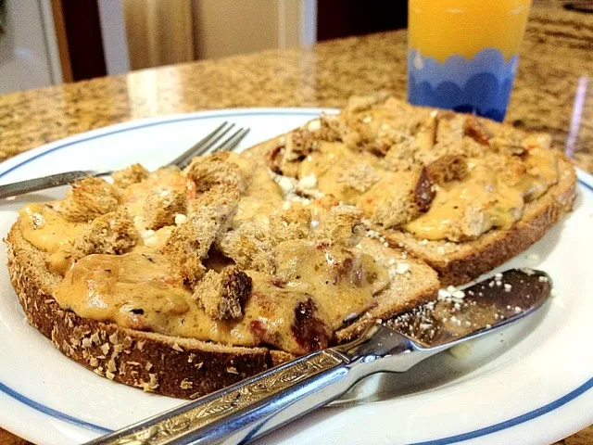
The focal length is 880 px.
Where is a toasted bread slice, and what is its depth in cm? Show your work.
Position in the image: (176, 352)
Opposite edges: (39, 330), (432, 297)
Span in the image = √((432 − 39)² + (330 − 297)²) = 394 px
Real span ≈ 11.0 cm
Distance = focal length × real span ÷ span in the image = 880 × 11.0 ÷ 394 = 24.6 cm
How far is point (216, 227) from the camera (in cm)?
27.1
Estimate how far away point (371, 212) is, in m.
0.326
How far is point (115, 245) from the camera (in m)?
0.267
